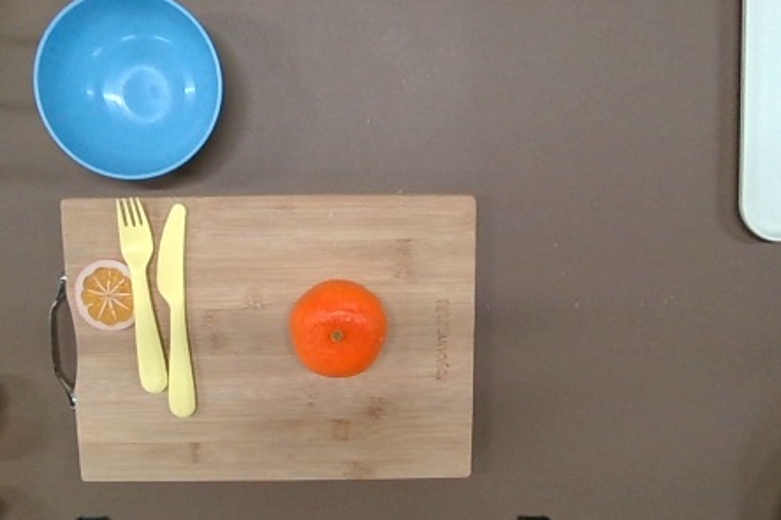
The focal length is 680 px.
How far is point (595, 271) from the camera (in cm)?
56.4
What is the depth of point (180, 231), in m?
0.541
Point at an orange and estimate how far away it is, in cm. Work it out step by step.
Location: (340, 324)
Opposite edges: (303, 363), (373, 293)
Size in pixels = √((373 - 303)² + (363 - 293)²) = 99 px
True size ≈ 7.4 cm
Depth = focal length × true size / size in pixels = 680 × 7.4 / 99 = 50.8 cm
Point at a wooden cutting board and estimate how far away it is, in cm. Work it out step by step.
Location: (273, 420)
Opposite edges: (76, 338), (472, 338)
Size in pixels = 472 - 76 = 396 px
True size ≈ 32.3 cm
Depth = focal length × true size / size in pixels = 680 × 32.3 / 396 = 55.5 cm
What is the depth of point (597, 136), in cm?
54.8
